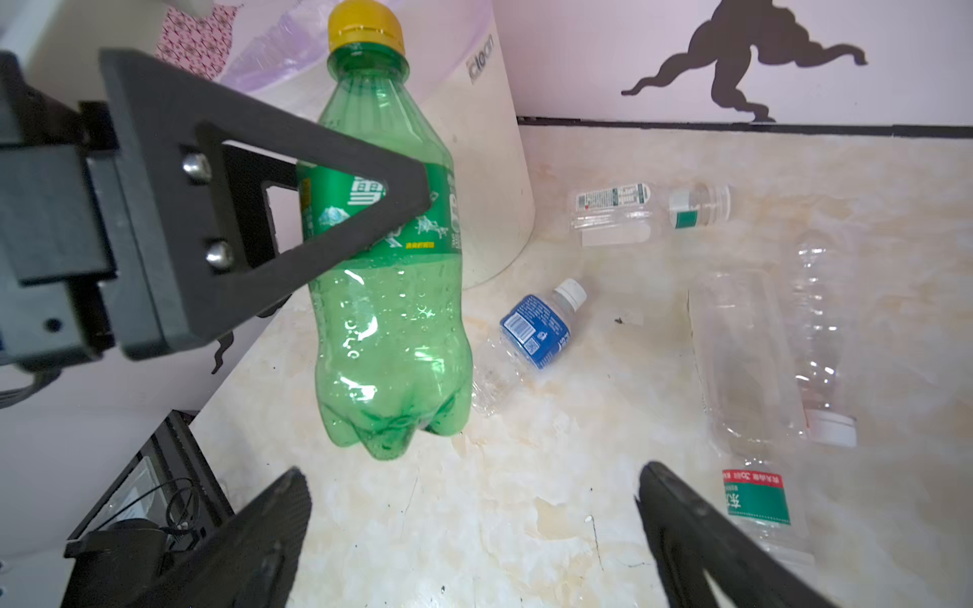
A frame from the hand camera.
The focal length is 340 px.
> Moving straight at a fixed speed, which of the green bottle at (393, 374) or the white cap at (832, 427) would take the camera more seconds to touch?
the white cap
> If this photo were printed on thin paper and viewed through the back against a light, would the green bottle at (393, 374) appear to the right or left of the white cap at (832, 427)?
right
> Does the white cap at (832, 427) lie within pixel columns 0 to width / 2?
no
